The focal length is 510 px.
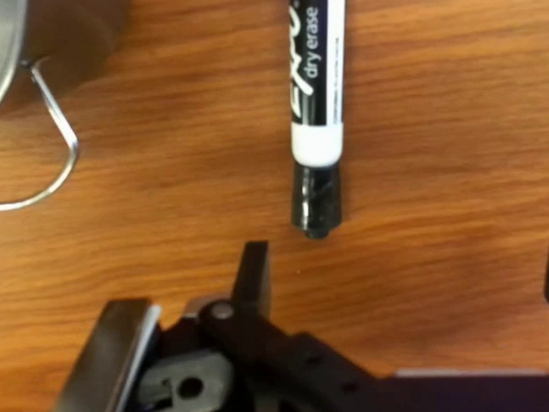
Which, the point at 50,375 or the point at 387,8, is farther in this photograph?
the point at 50,375

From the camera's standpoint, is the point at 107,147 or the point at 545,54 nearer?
the point at 545,54

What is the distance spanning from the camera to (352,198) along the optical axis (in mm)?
193

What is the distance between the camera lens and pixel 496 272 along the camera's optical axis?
0.197 meters

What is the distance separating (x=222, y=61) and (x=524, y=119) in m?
0.107

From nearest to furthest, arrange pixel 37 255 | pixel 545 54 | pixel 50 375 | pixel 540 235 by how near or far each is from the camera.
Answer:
pixel 545 54
pixel 540 235
pixel 37 255
pixel 50 375

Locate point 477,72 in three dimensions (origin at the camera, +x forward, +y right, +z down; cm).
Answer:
(16.8, 6.9, -4.5)

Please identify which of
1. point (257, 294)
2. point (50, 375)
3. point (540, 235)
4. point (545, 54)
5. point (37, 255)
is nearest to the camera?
point (257, 294)

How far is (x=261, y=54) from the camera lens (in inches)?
6.92

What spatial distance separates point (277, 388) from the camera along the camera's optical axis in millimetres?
91

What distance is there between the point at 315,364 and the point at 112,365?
0.124 ft

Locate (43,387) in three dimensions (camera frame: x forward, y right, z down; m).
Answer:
(0.250, -0.106, 0.084)

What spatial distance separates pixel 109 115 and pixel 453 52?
0.124 meters

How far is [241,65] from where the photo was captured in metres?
0.178

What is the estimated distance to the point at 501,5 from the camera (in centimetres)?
15.9

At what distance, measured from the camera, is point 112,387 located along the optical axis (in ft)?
0.305

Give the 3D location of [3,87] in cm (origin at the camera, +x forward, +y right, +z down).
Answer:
(12.1, -6.0, -2.7)

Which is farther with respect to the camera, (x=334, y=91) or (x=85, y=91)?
(x=85, y=91)

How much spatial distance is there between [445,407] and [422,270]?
0.403 feet

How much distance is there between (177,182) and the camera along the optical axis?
0.655 feet

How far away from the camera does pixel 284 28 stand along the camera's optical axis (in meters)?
0.171

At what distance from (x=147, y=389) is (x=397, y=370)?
154 mm

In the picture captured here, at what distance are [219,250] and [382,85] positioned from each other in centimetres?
9.1
